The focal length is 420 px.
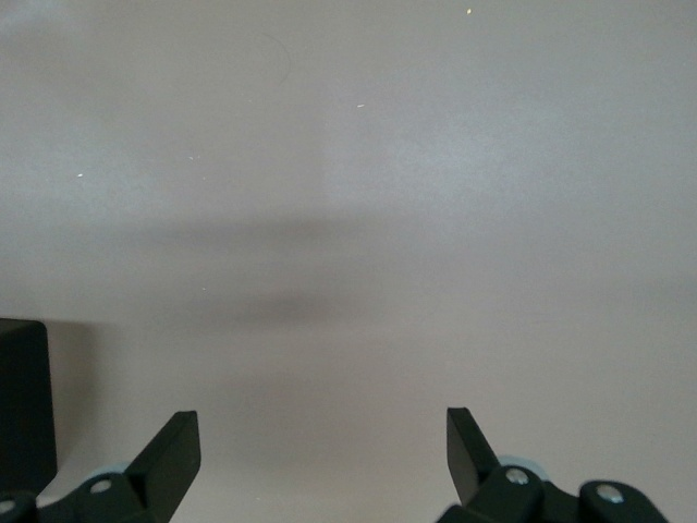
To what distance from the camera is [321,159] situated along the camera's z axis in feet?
1.575

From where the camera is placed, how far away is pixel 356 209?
486 millimetres

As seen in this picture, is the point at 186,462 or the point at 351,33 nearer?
the point at 186,462

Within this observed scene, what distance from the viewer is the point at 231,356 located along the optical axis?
1.730 feet

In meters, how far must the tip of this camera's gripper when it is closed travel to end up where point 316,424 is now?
0.398

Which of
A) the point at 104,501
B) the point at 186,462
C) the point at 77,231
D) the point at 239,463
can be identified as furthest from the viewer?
the point at 239,463

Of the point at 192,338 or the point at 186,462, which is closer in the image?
the point at 186,462

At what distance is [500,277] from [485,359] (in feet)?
0.330

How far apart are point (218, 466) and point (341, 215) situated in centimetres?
37.0

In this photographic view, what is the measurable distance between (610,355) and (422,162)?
316 mm

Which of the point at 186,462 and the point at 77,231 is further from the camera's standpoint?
the point at 77,231

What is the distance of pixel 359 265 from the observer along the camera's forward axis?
496mm

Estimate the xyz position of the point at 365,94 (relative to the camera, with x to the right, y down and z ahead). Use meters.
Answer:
(0.016, -0.187, 0.465)

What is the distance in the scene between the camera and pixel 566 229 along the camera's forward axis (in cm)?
47.2

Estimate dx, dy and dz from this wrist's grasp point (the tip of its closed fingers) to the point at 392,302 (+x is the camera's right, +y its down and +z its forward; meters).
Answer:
(0.060, -0.013, 0.337)

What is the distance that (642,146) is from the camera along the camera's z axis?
452 mm

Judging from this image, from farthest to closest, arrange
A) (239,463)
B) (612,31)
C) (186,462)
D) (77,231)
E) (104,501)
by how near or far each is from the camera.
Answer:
(239,463) → (77,231) → (612,31) → (186,462) → (104,501)

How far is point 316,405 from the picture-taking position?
0.529 metres

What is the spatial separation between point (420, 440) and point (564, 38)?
48.7 centimetres

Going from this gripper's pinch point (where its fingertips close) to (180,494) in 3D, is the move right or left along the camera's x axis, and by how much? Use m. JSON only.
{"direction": "left", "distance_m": 0.044}

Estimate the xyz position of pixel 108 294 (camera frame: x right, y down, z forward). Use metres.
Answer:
(-0.306, 0.040, 0.527)

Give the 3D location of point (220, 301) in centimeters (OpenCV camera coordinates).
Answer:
(-16.0, 4.7, 51.7)

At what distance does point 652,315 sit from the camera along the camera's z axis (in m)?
0.480

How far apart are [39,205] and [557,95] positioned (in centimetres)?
61.9

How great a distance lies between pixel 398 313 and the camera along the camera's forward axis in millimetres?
502

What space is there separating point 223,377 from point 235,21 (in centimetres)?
42.0

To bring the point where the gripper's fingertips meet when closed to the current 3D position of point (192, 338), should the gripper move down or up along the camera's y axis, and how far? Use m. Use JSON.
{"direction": "down", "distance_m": 0.034}
